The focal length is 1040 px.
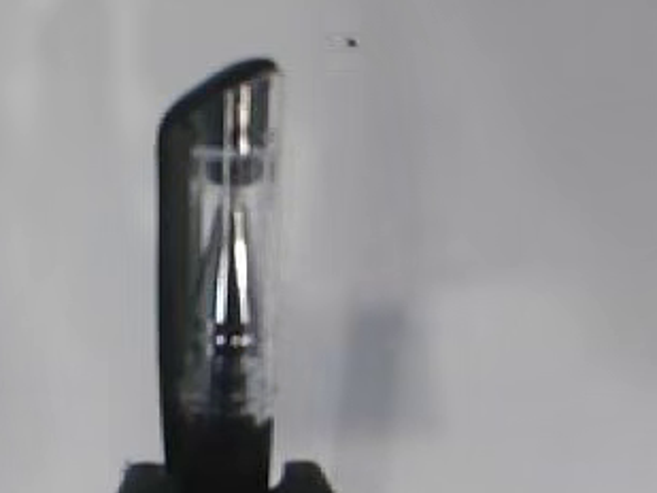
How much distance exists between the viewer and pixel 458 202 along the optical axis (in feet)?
0.57

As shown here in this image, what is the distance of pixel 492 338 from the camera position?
17.6cm

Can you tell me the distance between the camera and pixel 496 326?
0.576 ft

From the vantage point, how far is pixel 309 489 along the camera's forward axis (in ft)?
0.35

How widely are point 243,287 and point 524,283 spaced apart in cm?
7.6

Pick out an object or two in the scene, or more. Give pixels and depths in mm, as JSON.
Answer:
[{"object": "pen", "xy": [217, 338], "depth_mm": 110}]

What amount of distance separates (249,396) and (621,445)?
8.6 cm

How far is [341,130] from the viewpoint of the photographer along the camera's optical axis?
0.17 meters

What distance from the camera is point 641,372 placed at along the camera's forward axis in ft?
0.57

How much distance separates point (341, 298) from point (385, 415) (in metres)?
0.02

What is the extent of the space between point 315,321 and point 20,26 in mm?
71

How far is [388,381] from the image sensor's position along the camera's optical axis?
0.18 meters

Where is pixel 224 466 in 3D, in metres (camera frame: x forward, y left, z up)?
(0.111, 0.011, -0.024)

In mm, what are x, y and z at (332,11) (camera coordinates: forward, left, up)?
(174, -1, 39)

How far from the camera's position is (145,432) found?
177mm
